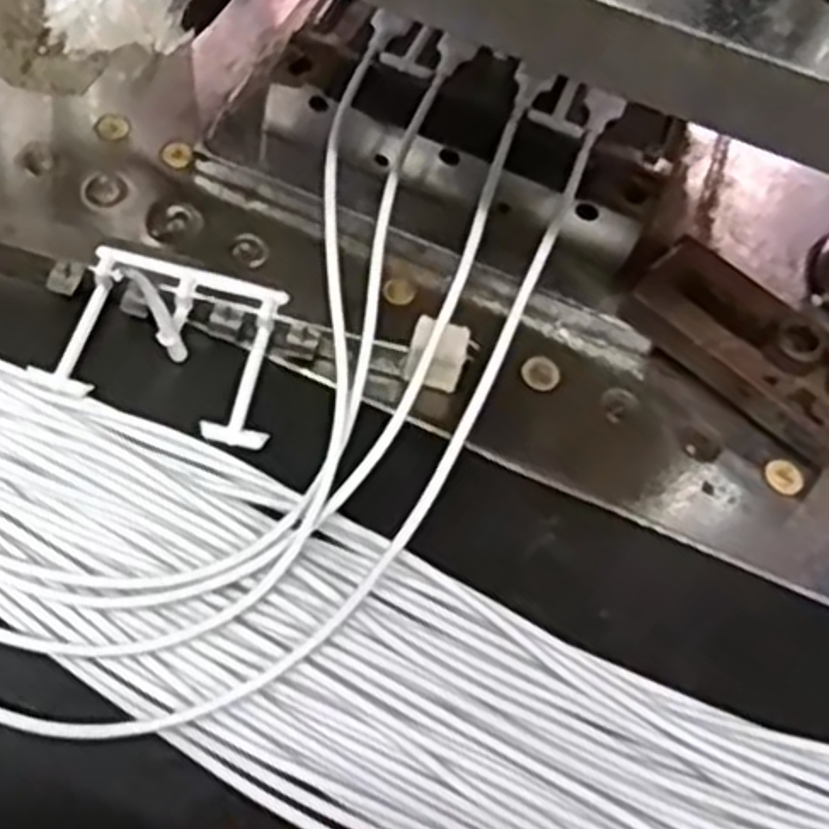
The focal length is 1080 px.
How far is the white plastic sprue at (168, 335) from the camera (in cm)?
37.1
